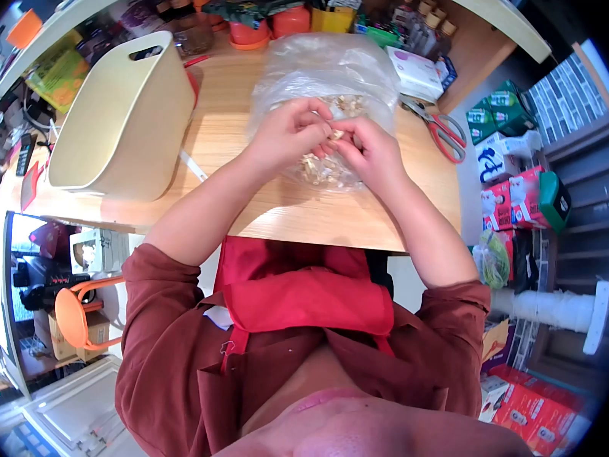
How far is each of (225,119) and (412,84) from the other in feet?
1.108

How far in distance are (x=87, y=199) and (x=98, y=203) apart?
0.037 metres

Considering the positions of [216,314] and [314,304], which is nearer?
[216,314]

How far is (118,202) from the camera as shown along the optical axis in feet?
1.069

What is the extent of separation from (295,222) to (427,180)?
0.788 feet

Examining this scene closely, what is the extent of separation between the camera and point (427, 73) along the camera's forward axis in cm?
32.3

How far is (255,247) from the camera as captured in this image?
57.0 cm

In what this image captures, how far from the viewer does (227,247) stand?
56.8cm

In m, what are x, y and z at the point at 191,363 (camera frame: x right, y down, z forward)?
(-0.102, 0.125, 0.171)

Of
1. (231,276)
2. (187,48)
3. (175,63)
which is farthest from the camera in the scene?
(231,276)

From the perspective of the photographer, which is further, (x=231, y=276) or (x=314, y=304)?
(x=231, y=276)

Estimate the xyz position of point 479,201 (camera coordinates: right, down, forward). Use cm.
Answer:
(115.1, -17.8, 121.0)

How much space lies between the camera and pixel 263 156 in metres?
0.242

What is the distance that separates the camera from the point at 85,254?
2.869 ft

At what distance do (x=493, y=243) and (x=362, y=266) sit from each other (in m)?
0.868

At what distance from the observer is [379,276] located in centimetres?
58.3

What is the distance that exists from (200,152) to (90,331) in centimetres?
113.8

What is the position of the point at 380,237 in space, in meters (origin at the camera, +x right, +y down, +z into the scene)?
(0.114, 0.013, 0.338)

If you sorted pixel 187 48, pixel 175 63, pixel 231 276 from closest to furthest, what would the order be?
pixel 175 63, pixel 187 48, pixel 231 276

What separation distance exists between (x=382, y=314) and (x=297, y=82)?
11.67 inches

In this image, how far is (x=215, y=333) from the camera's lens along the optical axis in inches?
8.56

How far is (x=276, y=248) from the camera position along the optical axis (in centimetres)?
57.9

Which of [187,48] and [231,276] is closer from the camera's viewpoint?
[187,48]
